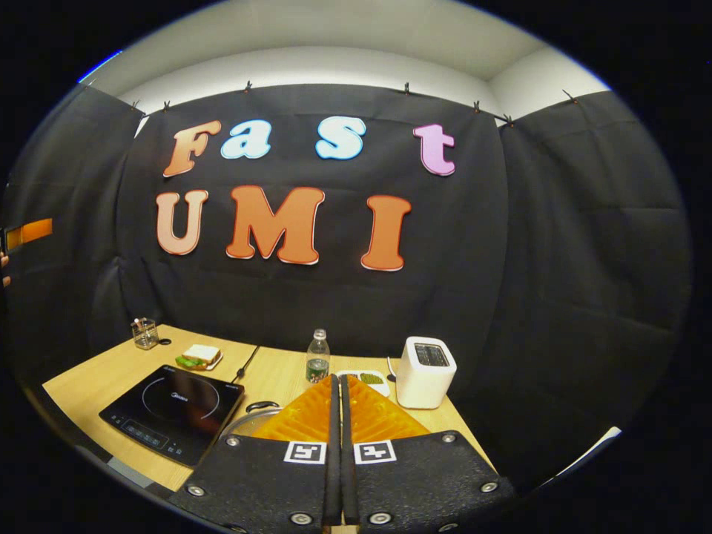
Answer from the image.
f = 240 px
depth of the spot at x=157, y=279 About 27.9 in.
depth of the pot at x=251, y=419 About 13.1 in.
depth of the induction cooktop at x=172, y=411 About 10.7 in.
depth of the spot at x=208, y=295 About 30.5 in.
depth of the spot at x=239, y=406 About 16.1 in.
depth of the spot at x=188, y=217 About 27.9 in.
